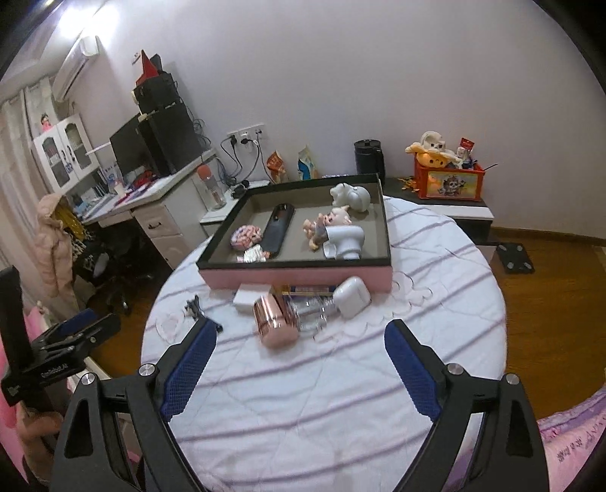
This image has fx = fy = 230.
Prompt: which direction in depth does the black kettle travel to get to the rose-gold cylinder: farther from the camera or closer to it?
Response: Closer

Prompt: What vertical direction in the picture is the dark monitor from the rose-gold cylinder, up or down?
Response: Up

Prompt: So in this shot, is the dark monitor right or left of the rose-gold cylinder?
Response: Left

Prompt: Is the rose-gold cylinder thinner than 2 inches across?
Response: Yes

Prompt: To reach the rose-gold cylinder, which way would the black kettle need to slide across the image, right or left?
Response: Left

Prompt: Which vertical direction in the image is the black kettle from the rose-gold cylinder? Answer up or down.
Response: Up

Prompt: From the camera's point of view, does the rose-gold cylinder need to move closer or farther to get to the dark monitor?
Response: Farther

